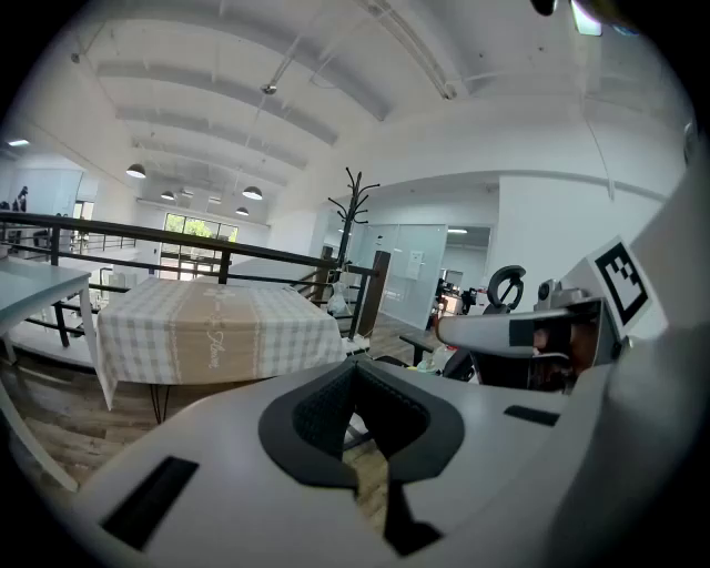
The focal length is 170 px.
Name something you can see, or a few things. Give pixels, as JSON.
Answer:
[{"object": "coat rack", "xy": [353, 216]}]

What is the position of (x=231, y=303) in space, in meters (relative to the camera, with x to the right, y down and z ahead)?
(-0.567, 0.101, 0.665)

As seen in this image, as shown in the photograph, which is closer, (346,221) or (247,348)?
(247,348)

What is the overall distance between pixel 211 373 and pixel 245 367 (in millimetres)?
140

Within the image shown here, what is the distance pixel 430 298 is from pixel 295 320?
3213 mm

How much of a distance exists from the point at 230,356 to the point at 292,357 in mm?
276

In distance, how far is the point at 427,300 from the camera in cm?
336.6

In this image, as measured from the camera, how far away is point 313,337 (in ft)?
2.520

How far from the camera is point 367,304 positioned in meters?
2.052

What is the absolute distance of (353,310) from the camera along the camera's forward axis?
1.905 meters

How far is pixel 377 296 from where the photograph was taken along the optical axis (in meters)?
2.044

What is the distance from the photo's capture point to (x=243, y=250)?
0.962m

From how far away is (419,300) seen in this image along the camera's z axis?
11.479 feet

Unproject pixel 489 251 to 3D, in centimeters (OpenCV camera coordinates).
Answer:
(242.8, -54.5, 252.0)

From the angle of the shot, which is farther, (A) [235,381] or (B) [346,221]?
(B) [346,221]

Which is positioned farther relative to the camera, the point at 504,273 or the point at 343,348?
the point at 343,348

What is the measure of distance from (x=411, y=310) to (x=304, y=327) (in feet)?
10.879

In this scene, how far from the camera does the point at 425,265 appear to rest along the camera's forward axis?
3.483m
